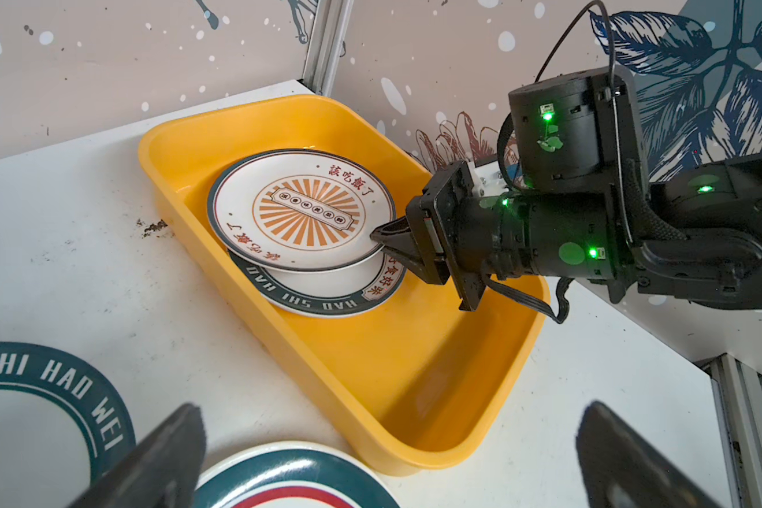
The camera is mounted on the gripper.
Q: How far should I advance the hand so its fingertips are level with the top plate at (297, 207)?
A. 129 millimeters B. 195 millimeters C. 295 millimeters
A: C.
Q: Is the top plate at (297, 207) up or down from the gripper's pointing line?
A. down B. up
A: A.
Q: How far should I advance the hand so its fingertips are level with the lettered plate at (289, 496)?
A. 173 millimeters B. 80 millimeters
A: B.
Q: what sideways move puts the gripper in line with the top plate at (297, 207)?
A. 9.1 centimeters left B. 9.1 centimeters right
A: A.
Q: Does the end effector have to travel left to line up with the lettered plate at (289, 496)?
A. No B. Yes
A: B.
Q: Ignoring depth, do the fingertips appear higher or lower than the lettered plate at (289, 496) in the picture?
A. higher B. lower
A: A.
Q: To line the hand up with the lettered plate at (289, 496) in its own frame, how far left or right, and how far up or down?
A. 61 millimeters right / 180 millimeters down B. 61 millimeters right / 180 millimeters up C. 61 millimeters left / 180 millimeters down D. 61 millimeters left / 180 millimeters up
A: C.
